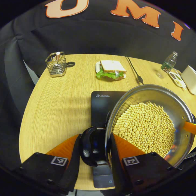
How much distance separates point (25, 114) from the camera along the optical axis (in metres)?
0.240

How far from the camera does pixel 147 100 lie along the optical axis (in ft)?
0.715

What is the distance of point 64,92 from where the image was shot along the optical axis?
310 millimetres

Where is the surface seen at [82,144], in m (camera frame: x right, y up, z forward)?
(-0.021, -0.075, 0.107)

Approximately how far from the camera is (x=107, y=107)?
0.714ft

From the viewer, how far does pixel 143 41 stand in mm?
400

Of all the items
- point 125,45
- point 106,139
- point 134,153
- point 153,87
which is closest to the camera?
point 134,153

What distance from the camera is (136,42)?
428mm

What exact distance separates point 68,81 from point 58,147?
313 millimetres

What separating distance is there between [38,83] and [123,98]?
380mm

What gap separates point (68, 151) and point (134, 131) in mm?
152

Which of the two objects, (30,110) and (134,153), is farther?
(30,110)

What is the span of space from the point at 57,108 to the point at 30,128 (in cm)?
13.6

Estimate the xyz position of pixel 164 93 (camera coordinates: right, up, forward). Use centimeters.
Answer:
(18.9, 1.4, 19.3)

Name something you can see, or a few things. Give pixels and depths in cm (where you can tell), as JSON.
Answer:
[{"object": "cooktop", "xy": [101, 107]}, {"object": "pot", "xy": [152, 125], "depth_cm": 18.6}]

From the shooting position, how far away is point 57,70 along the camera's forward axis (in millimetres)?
346

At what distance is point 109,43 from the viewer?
0.480 m

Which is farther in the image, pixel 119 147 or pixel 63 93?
pixel 63 93
